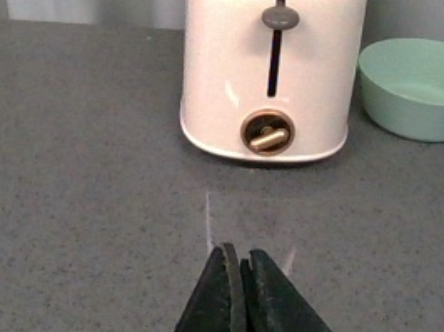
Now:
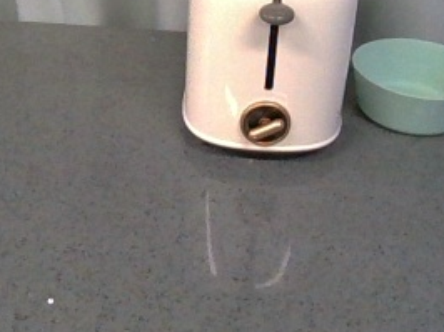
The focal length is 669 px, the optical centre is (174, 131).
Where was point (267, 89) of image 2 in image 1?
[270, 96]
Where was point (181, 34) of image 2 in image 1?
[179, 34]
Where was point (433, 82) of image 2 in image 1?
[442, 84]
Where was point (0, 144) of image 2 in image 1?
out of view
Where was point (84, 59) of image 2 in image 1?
[77, 60]
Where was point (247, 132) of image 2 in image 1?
[249, 142]
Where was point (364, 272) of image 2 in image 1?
[374, 295]
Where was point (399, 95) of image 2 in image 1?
[408, 100]
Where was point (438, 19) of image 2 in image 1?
out of view
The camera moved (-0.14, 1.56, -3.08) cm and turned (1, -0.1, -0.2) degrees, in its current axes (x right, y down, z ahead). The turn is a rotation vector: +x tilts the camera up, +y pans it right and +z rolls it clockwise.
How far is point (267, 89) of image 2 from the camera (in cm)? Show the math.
In image 1: (270, 96)
Lens distortion: small
With the camera's turn undone = (270, 96) rotated by (-1, 0.1, 0.2) degrees = (271, 108)
Parallax in y = 108 - 89 = 19 px
Pixels from centre = 108 - 131 = -23 px
Depth = (focal length * move down - pixels from centre * move ahead) / parallax = (669 * 1.56 - (-23) * (-3.08)) / 19 = (1043.64 - 70.84) / 19 = 972.8 / 19 = 51.2 cm
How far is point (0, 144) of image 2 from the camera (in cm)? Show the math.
In image 1: out of view, so can't triangulate
Estimated depth ~ 57.8 cm
